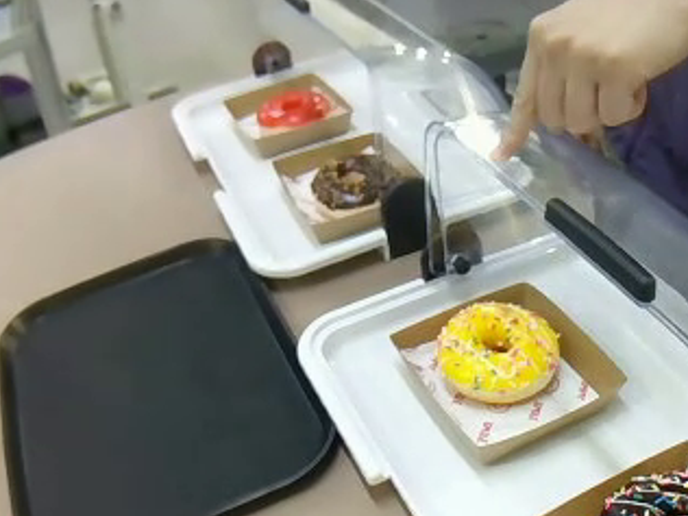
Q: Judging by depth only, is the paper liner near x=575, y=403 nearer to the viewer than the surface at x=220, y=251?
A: Yes
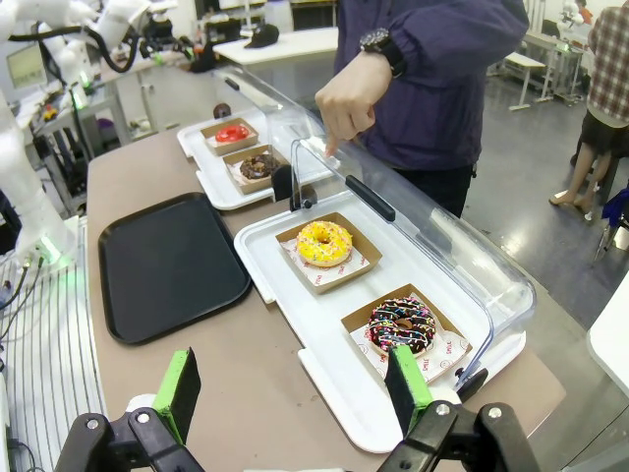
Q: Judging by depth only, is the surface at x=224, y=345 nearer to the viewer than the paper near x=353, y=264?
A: Yes
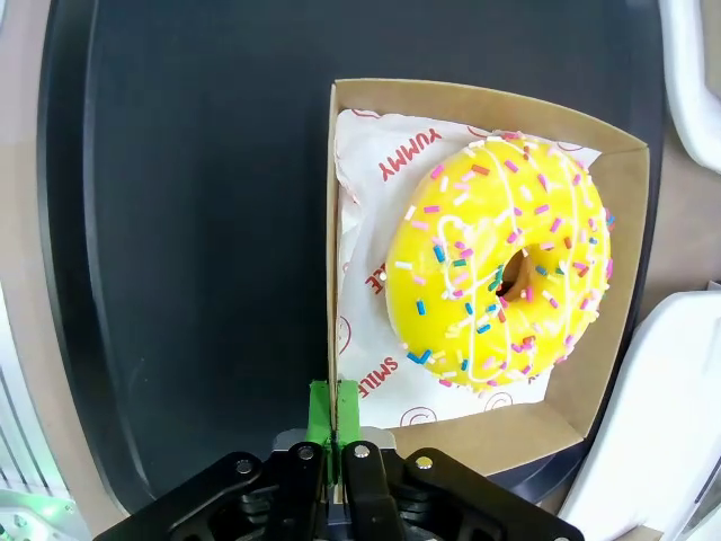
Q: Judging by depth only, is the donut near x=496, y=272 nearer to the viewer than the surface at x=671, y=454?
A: Yes
